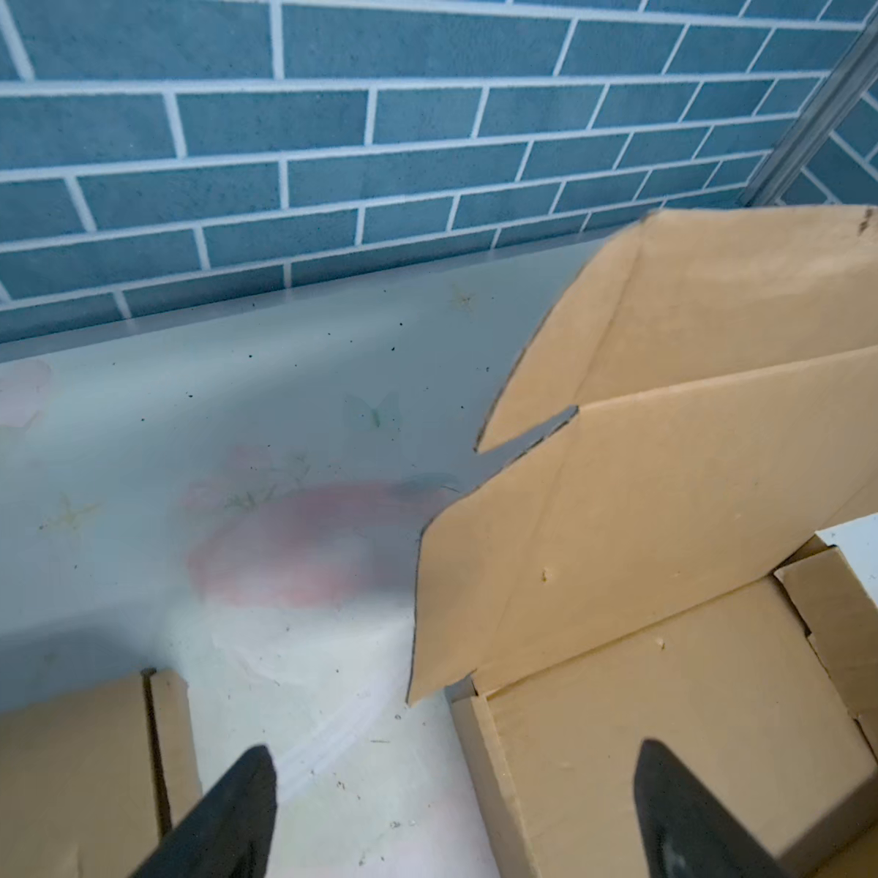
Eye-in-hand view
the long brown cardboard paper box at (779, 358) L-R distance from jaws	Right 10.6 centimeters.
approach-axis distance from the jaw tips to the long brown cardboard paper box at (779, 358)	9.3 centimeters.
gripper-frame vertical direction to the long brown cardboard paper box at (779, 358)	Up.
